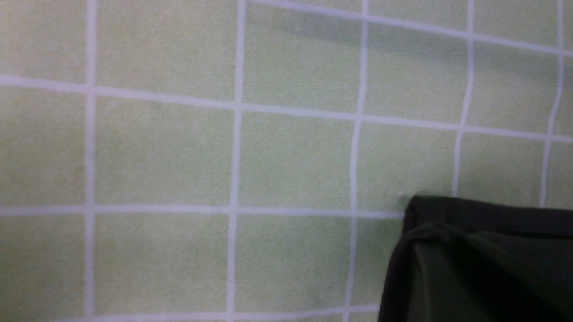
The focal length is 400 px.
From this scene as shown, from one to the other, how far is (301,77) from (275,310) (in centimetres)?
8.6

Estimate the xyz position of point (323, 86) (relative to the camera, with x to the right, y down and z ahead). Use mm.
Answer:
(13, -30, 150)

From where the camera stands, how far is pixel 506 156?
0.575ft

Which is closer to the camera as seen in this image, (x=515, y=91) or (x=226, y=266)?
(x=226, y=266)

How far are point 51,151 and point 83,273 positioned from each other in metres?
0.04

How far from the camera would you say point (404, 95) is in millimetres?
160

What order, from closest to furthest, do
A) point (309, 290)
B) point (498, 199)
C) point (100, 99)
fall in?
point (100, 99) → point (309, 290) → point (498, 199)

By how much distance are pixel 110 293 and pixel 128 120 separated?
5.7 cm

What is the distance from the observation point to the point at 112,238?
0.436 ft

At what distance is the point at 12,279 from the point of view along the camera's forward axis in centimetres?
12.5

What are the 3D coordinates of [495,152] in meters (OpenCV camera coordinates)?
(0.089, -0.006, 0.174)

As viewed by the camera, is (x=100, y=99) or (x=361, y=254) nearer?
(x=100, y=99)

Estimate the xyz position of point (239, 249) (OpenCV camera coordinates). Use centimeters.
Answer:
(-1.7, 3.0, 14.4)

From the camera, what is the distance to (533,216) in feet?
0.58

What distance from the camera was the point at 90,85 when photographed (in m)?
0.13

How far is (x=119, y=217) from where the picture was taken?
0.436ft

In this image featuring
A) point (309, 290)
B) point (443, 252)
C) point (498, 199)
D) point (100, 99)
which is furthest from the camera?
point (498, 199)

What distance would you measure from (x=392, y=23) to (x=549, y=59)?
79 millimetres

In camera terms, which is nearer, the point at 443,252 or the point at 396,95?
the point at 443,252

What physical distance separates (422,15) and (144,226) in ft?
0.43

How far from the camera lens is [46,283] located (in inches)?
5.05

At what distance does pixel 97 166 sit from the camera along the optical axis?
0.13 meters

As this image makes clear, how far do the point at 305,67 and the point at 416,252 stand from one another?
0.08 meters
